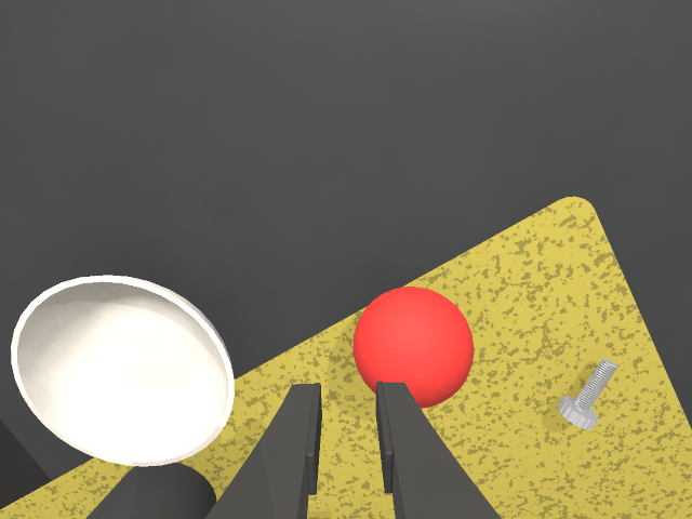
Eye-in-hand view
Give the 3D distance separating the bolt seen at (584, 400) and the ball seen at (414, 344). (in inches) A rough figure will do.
5 inches
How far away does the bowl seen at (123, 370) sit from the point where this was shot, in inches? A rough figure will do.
9 inches
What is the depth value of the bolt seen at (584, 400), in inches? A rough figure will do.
9 inches
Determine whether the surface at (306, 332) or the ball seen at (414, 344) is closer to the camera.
the ball seen at (414, 344)
